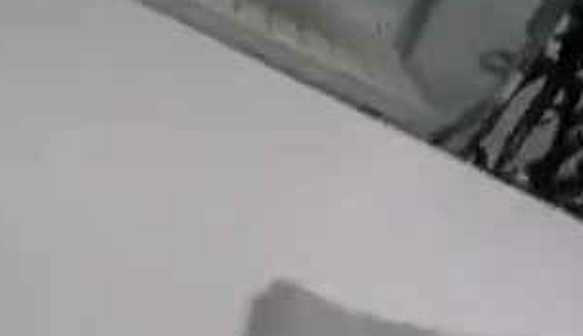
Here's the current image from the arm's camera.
> Say the depth of the surface at column 463, row 47.
1.08 metres
> Check: the surface at column 532, row 158 nearer than 0.6 metres to camera?
Nope
> What's the distance to the surface at column 133, row 313 from the camera position?
0.26 metres
> Check whether the distance from the camera to the surface at column 39, row 198 is below 0.7 metres.
Yep
> dist the surface at column 532, row 158 to the surface at column 139, row 196?
1.00 metres
> camera to the surface at column 524, row 288 distance pls
0.47 metres
